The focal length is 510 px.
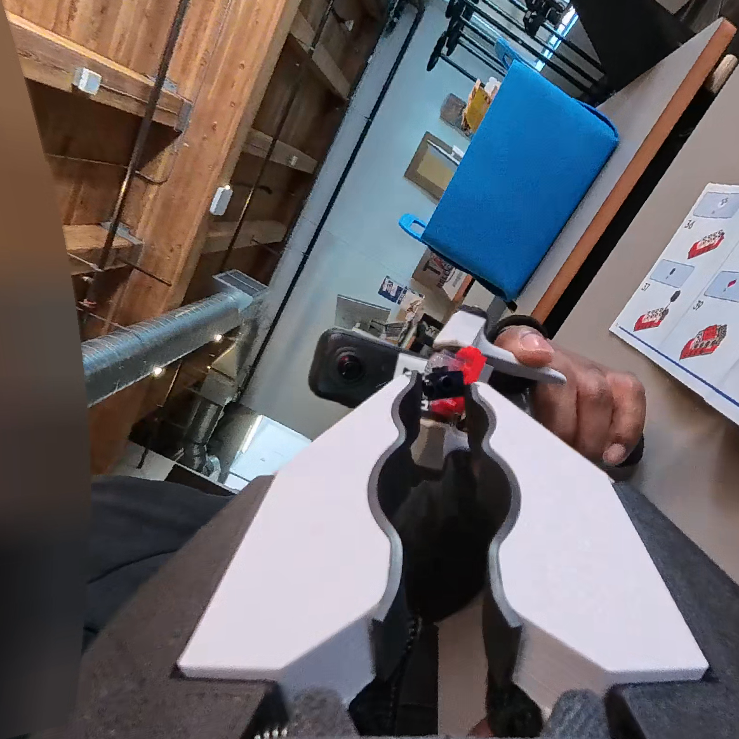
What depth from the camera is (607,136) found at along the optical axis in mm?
1040

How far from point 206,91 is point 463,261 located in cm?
412.3

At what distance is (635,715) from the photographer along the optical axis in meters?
0.051

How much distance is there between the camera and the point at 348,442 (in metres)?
0.105

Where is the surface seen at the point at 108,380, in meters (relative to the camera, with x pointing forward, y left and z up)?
(4.023, 1.792, -0.126)

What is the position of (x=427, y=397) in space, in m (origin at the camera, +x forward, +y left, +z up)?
(0.162, -0.020, -0.010)

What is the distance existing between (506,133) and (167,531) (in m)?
1.000

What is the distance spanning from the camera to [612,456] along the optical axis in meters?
0.248

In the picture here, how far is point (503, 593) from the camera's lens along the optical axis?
0.225 ft

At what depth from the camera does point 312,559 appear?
7.8 cm

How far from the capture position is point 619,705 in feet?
0.175

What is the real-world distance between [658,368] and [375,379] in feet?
0.610

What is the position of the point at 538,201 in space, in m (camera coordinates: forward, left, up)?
(1.103, -0.374, 0.353)

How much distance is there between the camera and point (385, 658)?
70 mm

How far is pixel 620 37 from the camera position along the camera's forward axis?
1.241 m
